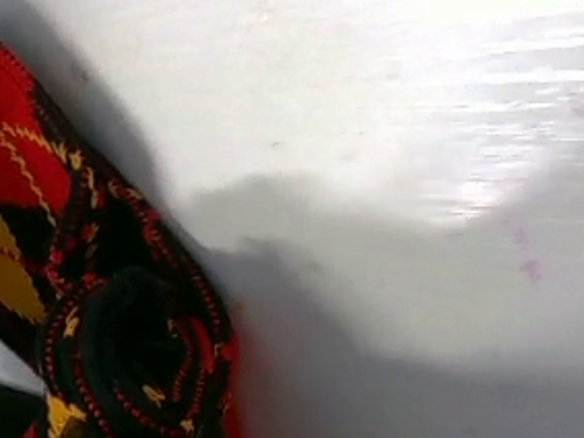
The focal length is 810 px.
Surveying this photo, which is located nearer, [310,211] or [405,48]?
[405,48]

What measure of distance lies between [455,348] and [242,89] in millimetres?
49

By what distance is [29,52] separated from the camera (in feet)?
0.547

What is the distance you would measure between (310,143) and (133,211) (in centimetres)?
4.3

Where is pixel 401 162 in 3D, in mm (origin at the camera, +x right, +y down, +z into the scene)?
(14, -7, 110)

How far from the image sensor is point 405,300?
0.117 m

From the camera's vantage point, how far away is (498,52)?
3.80 inches

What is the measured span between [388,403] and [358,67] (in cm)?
5.1

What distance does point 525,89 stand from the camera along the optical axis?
3.76 inches

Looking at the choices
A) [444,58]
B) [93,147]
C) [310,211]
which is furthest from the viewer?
[93,147]

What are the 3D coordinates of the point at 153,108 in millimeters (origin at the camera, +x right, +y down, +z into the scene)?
(-24, -19, 144)

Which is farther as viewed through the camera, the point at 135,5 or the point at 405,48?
the point at 135,5

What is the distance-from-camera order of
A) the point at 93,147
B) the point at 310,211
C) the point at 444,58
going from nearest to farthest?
the point at 444,58 < the point at 310,211 < the point at 93,147

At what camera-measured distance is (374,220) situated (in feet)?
0.383

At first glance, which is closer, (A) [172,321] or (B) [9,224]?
(A) [172,321]

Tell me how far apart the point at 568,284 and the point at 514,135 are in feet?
0.060

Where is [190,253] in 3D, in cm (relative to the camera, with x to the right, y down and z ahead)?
(-1.9, 0.6, 15.0)

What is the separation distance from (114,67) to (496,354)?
0.273ft

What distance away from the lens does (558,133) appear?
95mm

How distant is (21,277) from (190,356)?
6.1cm

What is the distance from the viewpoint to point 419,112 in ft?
0.348

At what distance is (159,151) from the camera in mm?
146

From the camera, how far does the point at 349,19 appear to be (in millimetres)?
109
